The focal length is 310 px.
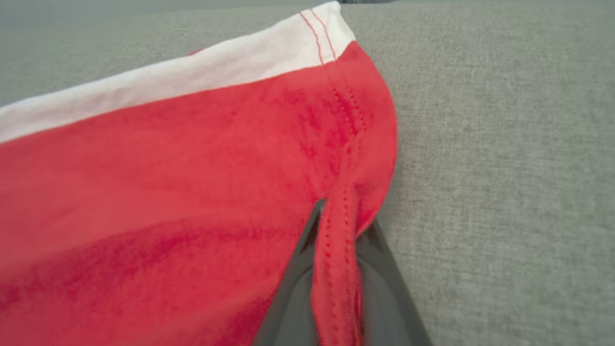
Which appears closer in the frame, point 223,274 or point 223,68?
point 223,274

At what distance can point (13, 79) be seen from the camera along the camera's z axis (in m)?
0.22

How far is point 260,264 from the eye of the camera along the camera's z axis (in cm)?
8.9

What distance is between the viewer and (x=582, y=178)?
3.46 inches

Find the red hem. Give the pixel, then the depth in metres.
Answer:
(338, 252), 0.073 metres

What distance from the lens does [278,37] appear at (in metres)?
0.15

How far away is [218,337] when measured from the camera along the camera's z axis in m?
0.08

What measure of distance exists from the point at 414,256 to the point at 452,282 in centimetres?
1.2

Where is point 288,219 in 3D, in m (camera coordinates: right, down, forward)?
(-0.005, 0.014, 0.096)

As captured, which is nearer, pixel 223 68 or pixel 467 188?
pixel 467 188

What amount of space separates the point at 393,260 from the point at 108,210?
98mm

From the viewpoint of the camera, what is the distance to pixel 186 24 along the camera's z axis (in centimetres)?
22.4

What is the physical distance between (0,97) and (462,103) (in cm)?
27.6

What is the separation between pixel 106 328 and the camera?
8.8 centimetres

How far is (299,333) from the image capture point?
0.198 feet

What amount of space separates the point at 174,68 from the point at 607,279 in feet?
0.58

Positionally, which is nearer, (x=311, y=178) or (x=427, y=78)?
(x=311, y=178)

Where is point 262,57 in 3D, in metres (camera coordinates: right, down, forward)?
(-0.020, -0.052, 0.144)
